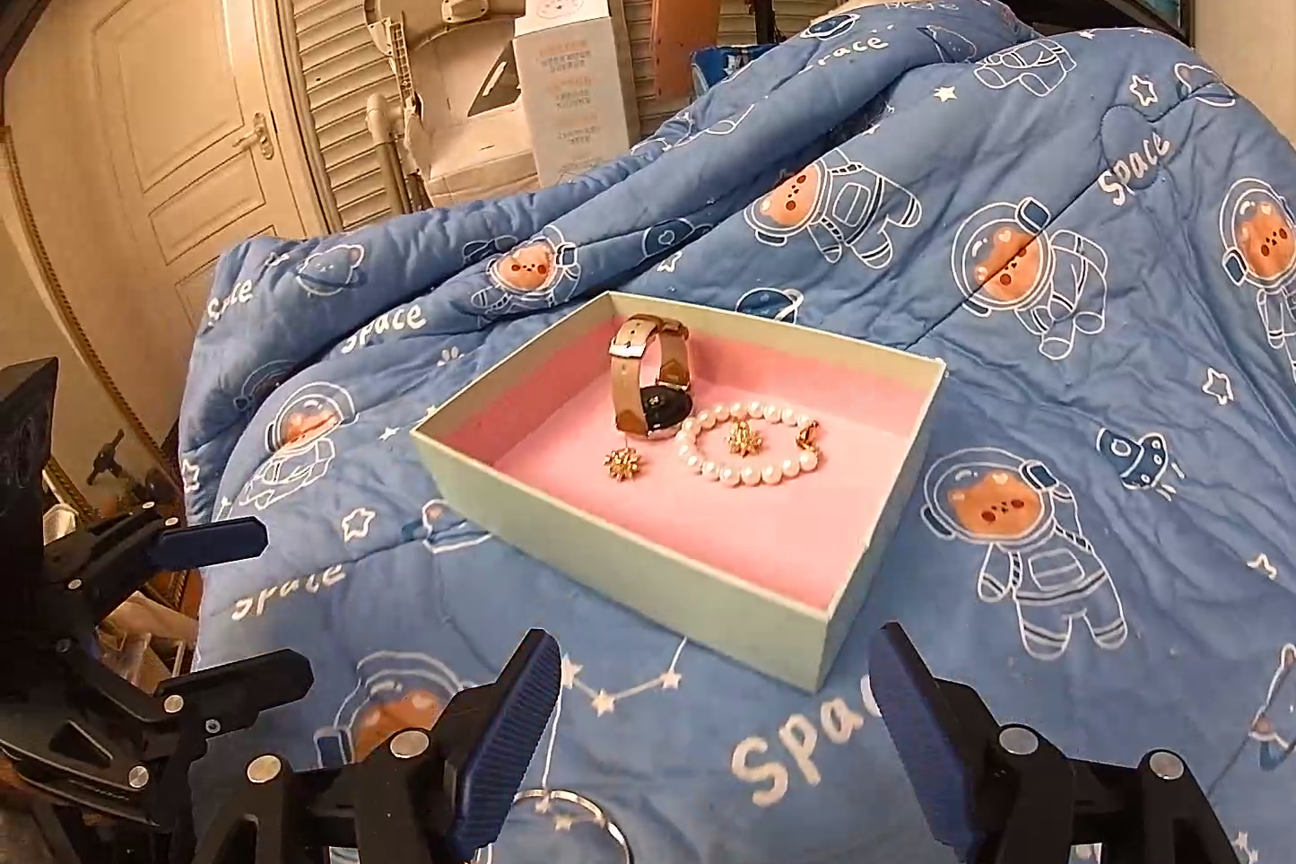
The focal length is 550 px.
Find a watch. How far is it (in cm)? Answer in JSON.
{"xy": [650, 413], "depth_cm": 28.0}
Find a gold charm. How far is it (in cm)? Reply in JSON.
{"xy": [625, 461], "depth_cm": 26.3}
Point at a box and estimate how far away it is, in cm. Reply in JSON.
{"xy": [495, 440], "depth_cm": 27.0}
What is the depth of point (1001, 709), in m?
0.162
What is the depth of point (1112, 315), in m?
0.260
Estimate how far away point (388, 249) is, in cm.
32.7
